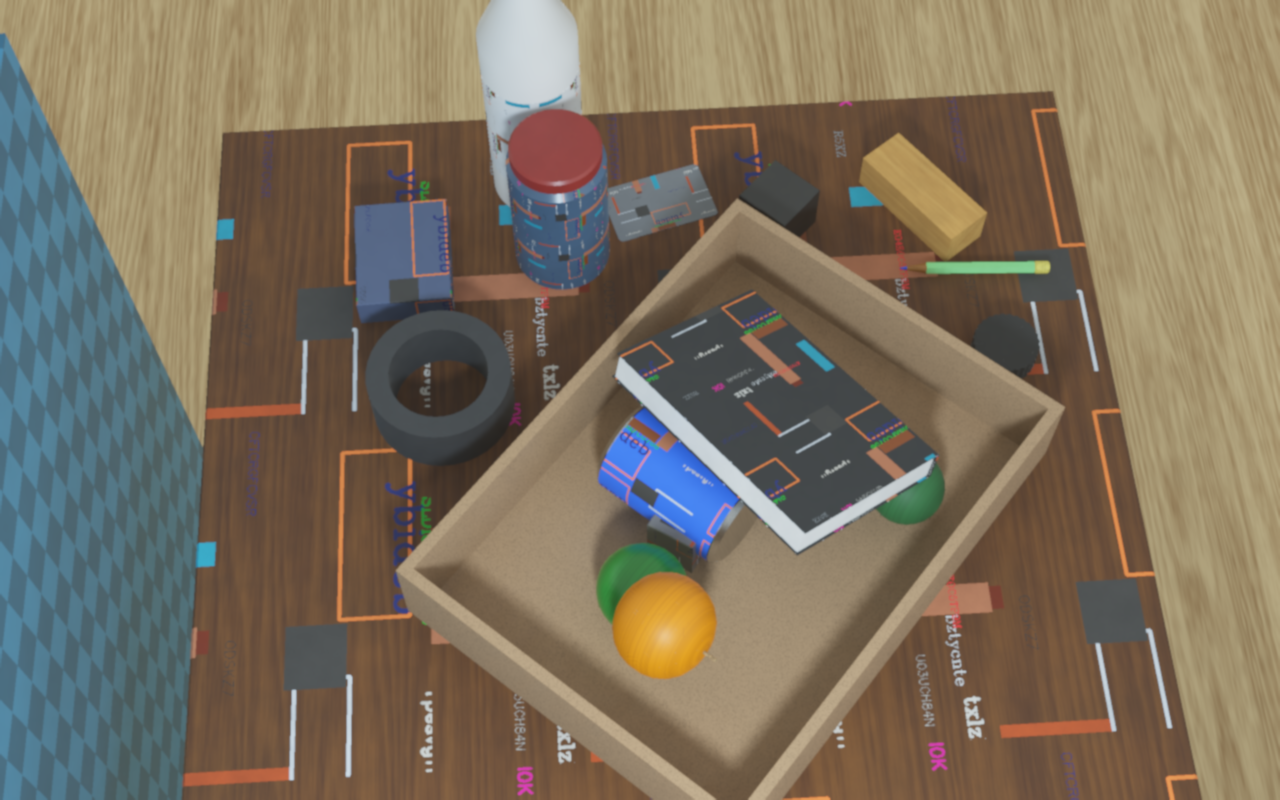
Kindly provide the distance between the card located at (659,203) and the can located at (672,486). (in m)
0.30 m
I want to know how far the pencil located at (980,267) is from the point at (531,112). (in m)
0.38 m
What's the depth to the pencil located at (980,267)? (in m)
1.47 m
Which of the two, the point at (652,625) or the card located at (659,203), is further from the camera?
the card located at (659,203)
